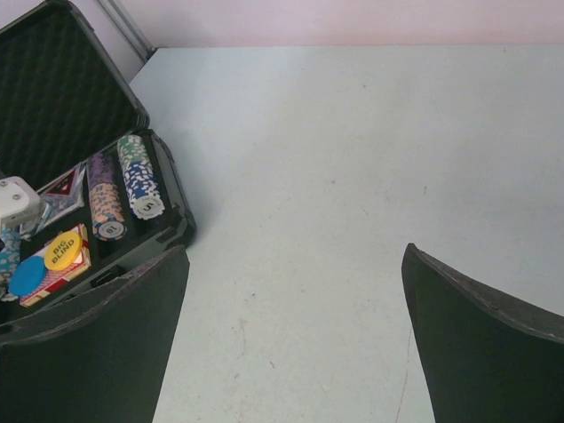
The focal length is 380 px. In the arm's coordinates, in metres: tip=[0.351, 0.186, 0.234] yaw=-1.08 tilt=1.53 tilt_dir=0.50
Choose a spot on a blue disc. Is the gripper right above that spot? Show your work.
Blue disc: at (28, 275)
Where the gripper would land: (388, 381)
Gap right in the image ≈ -0.391 m
Gap up in the image ≈ 0.132 m
Image right, in the arm's axes = (cos(yaw), sin(yaw)) = (cos(-1.08), sin(-1.08)) = (0.471, -0.882)
Image up, in the arm's axes = (-sin(yaw), cos(yaw)) = (0.882, 0.471)
Move = gap right × image right + gap up × image up = -0.391 × (0.471, -0.882) + 0.132 × (0.882, 0.471) = (-0.068, 0.407) m
Goal = tip + move = (0.351, 0.186) + (-0.068, 0.407) = (0.283, 0.593) m
Length of the move = √((-0.068)² + 0.407²) = 0.413 m
Lined up (within 0.02 m)? 0.413 ≥ 0.02, so no
